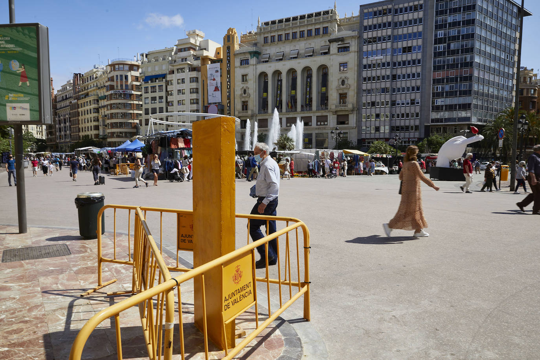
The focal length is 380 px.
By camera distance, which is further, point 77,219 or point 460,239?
point 77,219

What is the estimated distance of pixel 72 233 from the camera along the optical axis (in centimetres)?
735

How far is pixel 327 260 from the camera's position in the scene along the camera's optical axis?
5602 mm

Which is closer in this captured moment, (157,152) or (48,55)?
(48,55)

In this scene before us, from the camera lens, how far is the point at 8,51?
269 inches

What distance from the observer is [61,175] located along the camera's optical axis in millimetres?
30984

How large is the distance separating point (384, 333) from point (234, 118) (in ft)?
7.58

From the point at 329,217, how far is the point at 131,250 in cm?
496

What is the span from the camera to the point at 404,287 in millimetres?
4461

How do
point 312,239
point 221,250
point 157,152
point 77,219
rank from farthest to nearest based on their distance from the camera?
point 157,152, point 77,219, point 312,239, point 221,250

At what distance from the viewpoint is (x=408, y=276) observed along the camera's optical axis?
4883mm

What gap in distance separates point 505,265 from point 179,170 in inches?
790

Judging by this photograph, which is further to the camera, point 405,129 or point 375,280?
point 405,129

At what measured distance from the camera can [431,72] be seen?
69062 mm

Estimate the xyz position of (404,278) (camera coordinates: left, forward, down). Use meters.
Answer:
(-1.70, 4.81, 1.24)

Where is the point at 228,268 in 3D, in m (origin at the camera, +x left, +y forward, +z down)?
(0.29, 2.71, 0.63)

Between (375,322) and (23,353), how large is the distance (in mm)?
2967

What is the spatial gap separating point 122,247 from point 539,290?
18.6 feet

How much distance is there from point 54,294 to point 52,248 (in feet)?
7.62

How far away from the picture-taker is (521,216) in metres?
9.66

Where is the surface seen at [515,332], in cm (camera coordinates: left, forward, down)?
(-214, 333, 133)

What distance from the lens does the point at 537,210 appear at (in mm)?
9945

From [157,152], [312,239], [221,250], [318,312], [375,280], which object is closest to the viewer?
[221,250]
